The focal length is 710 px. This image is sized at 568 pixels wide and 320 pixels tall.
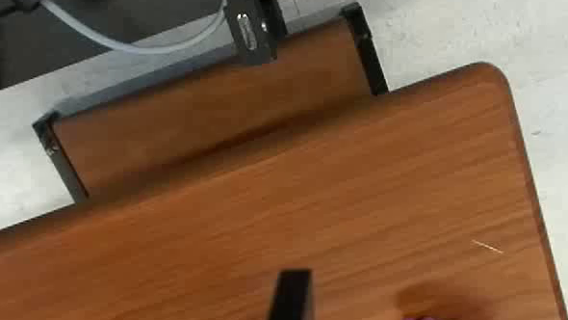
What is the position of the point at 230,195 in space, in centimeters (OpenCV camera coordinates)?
(-2.9, 2.0, 41.0)

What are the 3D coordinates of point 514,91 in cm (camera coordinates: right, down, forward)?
(39.9, -12.1, 119.4)

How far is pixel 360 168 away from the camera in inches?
15.85

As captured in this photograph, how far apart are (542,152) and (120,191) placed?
3.233ft

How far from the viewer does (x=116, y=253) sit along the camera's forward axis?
0.423m

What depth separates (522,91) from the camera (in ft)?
3.916

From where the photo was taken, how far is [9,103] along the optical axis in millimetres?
1228

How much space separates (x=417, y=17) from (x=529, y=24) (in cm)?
19.0

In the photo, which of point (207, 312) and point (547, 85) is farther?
point (547, 85)

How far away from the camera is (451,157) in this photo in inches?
15.66

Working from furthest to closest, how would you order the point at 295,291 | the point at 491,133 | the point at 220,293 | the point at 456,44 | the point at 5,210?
1. the point at 5,210
2. the point at 456,44
3. the point at 220,293
4. the point at 491,133
5. the point at 295,291

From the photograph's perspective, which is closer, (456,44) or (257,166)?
(257,166)

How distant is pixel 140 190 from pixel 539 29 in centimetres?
92.8

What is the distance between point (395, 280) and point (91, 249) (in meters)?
0.178

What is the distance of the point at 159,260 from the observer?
0.425 m

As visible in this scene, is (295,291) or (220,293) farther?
(220,293)

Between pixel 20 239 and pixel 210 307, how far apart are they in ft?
0.368

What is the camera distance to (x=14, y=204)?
1290 mm

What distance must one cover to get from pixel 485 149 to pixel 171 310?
21.1 cm

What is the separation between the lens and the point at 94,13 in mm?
419

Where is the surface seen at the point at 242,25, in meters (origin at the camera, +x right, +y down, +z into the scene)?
(-0.021, -0.070, 0.387)

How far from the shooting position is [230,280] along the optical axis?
43.0cm

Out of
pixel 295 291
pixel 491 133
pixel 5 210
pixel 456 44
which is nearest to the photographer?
pixel 295 291
